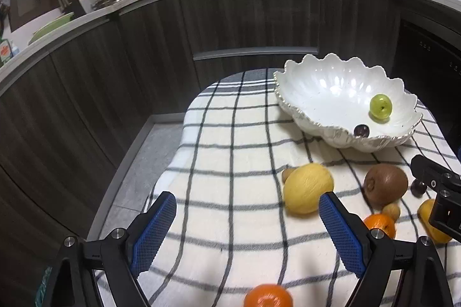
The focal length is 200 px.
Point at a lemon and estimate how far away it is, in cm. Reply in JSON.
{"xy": [307, 188], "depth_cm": 19.5}
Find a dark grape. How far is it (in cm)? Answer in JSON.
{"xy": [361, 130], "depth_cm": 27.6}
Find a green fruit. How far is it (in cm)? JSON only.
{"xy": [380, 106], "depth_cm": 29.4}
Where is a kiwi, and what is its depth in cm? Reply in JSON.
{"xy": [385, 181], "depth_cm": 18.9}
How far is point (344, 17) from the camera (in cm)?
64.8
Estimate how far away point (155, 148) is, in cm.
104.5
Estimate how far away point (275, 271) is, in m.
0.173
